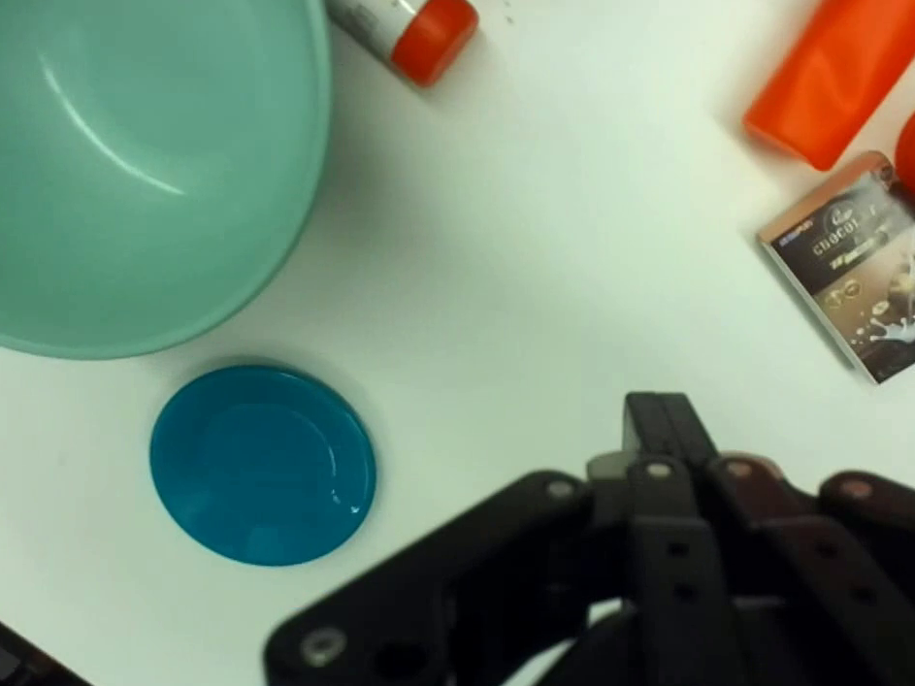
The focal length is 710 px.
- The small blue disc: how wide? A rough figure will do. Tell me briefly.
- Looks like 101 mm.
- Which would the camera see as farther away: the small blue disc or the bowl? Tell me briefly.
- Probably the small blue disc.
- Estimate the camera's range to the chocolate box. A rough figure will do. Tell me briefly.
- Maybe 266 mm.
